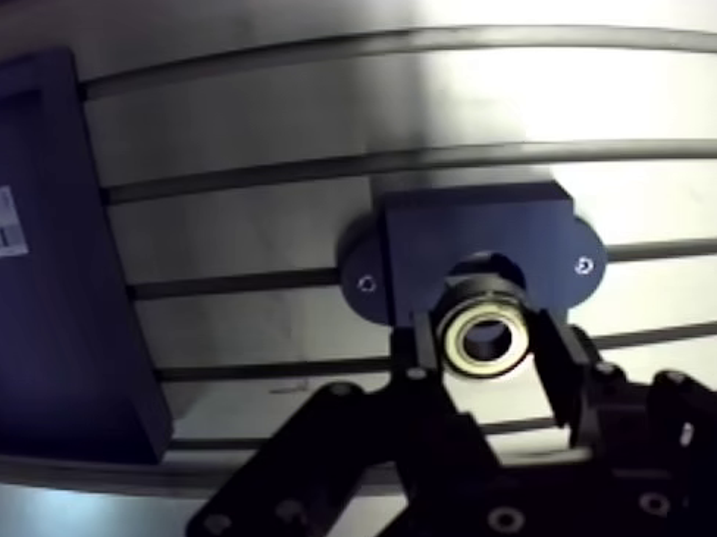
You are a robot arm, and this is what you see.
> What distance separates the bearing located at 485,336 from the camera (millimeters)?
around 177 mm
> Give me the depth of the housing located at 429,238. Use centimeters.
around 21.8 cm
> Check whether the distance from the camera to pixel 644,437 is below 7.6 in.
yes
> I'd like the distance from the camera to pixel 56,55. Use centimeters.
around 19.7 cm
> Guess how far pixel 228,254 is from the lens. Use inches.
around 9.9 in
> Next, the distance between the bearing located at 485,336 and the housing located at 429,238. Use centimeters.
around 5.5 cm
